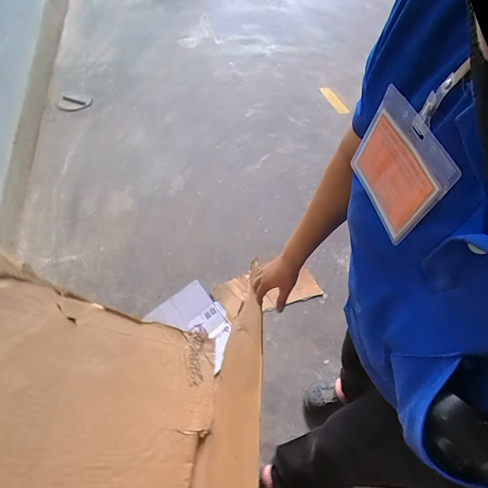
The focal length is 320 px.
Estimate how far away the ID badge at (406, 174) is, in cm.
26.1
